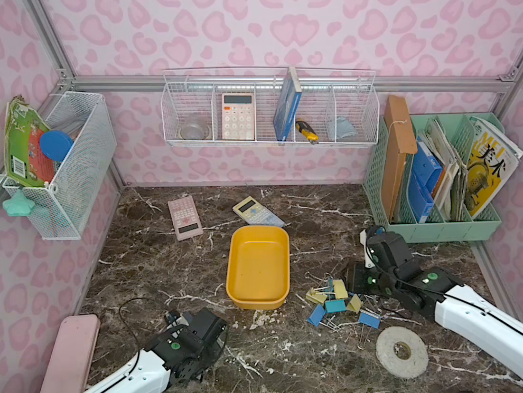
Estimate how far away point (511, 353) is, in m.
0.47
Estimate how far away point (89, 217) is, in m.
0.85
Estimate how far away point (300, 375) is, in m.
0.83
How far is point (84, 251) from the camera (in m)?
1.07
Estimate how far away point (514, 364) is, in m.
0.47
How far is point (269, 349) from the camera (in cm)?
87.6
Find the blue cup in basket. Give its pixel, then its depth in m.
(340, 128), 1.034 m
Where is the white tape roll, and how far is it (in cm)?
(410, 368), 83.4 cm
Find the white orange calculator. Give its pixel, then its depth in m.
(238, 119), 0.963 m
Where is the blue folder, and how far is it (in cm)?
(425, 171), 98.4 cm
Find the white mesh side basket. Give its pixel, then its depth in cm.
(88, 119), 83.7 cm
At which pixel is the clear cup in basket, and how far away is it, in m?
(190, 132), 0.980 m
